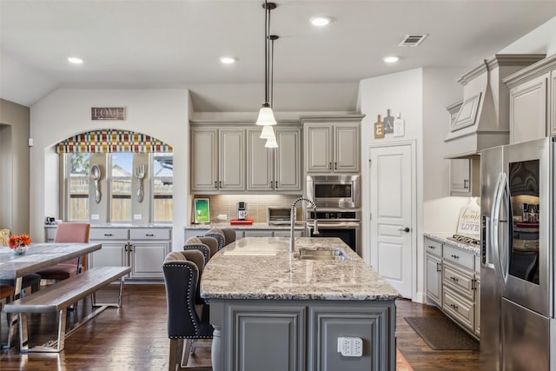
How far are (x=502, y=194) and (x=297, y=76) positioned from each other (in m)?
3.39

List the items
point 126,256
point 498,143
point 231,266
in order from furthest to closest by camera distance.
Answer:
point 126,256, point 498,143, point 231,266

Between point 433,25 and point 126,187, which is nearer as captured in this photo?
point 433,25

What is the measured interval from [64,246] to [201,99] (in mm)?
2804

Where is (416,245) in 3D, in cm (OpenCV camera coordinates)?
(173, 75, 492)

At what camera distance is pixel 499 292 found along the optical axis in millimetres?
2717

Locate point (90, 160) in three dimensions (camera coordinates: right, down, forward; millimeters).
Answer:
(-2955, -398, 6219)

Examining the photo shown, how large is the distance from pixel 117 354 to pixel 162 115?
138 inches

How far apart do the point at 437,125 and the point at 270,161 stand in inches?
92.9

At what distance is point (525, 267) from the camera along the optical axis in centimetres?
242

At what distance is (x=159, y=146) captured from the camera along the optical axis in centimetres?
600

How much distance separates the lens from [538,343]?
2322 millimetres

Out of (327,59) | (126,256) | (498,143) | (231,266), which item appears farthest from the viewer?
(126,256)

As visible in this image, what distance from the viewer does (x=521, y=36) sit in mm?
3834

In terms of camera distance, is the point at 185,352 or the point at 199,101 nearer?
the point at 185,352

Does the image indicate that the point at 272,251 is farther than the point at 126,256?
No

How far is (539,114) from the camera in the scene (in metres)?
2.90

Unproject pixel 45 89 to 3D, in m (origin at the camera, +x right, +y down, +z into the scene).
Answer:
(-3.30, -1.37, 5.59)

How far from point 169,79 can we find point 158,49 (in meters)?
1.18

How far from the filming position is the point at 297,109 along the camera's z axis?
6.14 meters

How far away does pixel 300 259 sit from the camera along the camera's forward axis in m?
3.17

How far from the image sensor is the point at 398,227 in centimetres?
510

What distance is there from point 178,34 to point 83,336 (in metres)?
3.05
